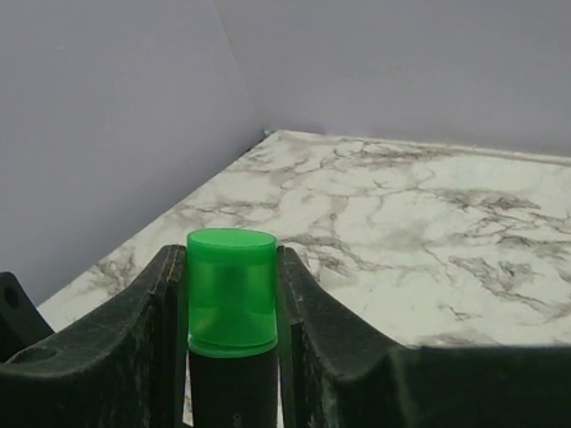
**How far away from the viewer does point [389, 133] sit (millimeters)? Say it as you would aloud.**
six hundred seventy-nine millimetres

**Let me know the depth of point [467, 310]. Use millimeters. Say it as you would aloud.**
four hundred six millimetres

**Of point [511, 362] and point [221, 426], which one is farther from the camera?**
point [221, 426]

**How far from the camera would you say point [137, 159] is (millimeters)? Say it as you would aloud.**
seven hundred eighteen millimetres

